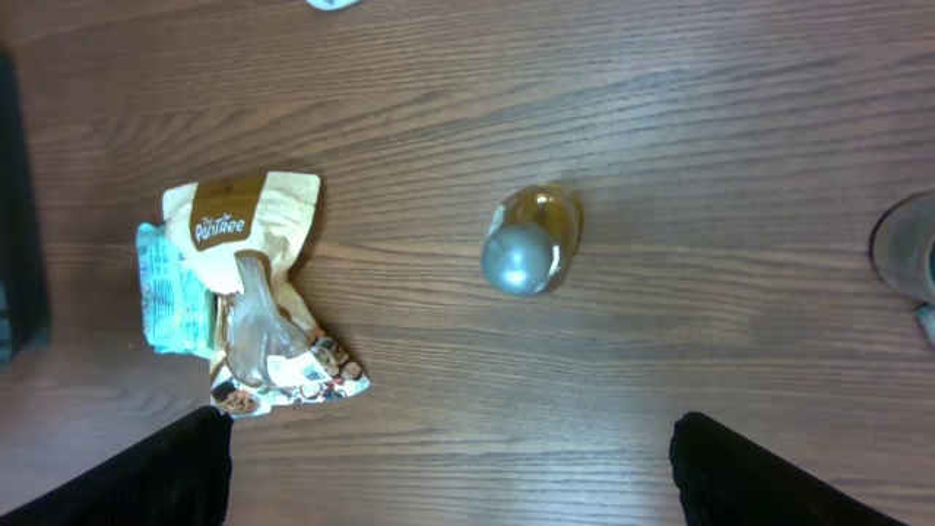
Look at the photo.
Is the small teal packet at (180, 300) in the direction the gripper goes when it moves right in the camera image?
no
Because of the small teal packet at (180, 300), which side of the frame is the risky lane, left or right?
left
